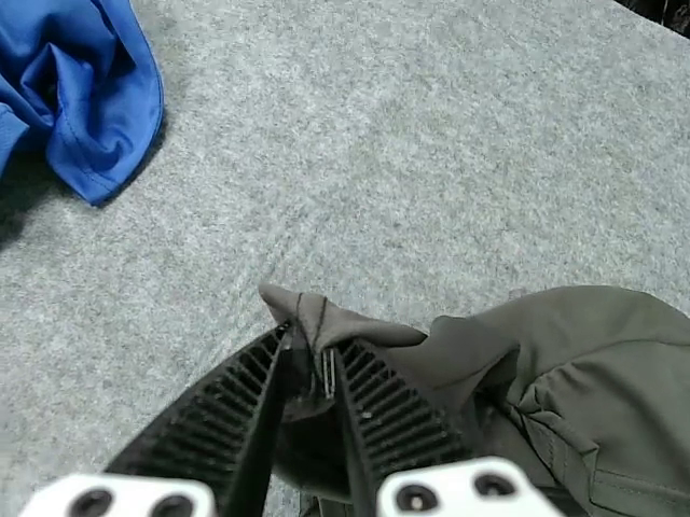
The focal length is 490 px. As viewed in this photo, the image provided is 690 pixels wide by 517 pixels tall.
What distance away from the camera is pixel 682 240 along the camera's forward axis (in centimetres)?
31.5

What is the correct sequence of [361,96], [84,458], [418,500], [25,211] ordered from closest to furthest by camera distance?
[418,500] → [84,458] → [25,211] → [361,96]

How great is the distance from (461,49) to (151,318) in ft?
0.91

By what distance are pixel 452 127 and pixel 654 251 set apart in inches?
5.90

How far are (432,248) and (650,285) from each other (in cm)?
13.7

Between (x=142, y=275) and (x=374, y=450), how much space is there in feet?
0.71

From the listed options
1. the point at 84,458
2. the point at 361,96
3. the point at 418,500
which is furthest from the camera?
the point at 361,96

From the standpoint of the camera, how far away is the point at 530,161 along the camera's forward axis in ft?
1.07

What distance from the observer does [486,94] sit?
34.1cm

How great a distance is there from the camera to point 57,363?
252mm

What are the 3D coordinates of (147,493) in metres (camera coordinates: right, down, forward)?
(-0.027, 0.035, 0.071)

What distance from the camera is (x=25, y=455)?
0.24 metres

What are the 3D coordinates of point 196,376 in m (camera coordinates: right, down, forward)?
(-0.070, 0.064, 0.256)

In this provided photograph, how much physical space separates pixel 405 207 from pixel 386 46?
0.13 metres

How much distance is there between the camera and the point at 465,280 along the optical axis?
28.9 centimetres

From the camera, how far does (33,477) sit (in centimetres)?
23.3

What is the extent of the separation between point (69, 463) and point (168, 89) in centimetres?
22.2

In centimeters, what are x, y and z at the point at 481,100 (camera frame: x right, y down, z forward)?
(10.4, -10.5, 33.9)

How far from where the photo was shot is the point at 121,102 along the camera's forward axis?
30.1 centimetres

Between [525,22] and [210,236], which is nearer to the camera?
[210,236]

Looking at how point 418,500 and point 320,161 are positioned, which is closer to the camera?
point 418,500

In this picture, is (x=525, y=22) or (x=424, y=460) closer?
(x=424, y=460)

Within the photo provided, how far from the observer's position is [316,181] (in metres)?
0.30
